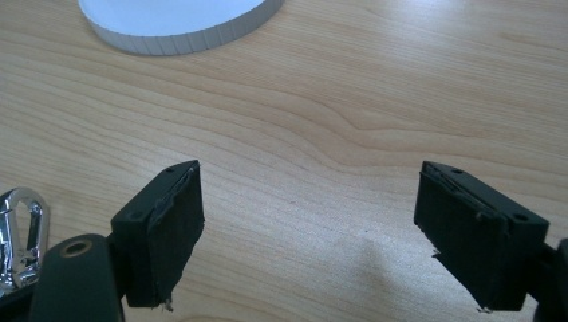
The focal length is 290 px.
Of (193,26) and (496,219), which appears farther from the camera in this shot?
(193,26)

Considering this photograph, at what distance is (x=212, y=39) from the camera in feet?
0.66

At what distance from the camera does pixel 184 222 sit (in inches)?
3.17

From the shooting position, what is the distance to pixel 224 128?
6.65 inches

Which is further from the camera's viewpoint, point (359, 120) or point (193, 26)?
point (193, 26)

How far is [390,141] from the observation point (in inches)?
6.23

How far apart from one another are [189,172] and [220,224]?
0.201 feet

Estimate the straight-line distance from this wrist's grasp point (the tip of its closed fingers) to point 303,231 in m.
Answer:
0.04

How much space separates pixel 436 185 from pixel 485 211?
0.053 ft

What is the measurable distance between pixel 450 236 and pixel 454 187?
0.01 m

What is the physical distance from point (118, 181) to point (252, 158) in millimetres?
73

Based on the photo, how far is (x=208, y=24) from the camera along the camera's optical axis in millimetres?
195

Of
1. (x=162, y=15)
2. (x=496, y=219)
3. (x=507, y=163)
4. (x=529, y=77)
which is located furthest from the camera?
(x=162, y=15)

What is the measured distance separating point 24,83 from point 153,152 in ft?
0.39

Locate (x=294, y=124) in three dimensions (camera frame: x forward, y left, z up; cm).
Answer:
(16.8, -0.6, 2.1)

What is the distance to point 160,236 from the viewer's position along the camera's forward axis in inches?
2.65

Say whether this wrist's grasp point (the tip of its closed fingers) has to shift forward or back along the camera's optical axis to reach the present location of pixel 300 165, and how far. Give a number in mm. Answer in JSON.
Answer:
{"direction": "forward", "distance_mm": 42}

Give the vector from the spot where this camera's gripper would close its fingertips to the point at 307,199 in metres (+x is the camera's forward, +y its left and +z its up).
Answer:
(0.032, -0.003, -0.013)

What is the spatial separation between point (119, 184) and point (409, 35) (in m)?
0.20

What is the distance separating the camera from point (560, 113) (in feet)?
0.53

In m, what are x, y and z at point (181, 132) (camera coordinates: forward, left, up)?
(0.169, 0.059, 0.017)

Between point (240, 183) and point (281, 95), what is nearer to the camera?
point (240, 183)

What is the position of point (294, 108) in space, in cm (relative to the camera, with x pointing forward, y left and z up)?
(17.4, -0.6, 3.1)

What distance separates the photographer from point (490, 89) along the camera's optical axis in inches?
6.78

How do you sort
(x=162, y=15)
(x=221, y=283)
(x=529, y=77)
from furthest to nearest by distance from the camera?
1. (x=162, y=15)
2. (x=529, y=77)
3. (x=221, y=283)

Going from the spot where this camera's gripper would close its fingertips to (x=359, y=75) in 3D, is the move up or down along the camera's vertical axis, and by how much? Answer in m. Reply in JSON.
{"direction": "up", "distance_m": 0.060}

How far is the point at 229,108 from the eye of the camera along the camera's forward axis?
176 mm
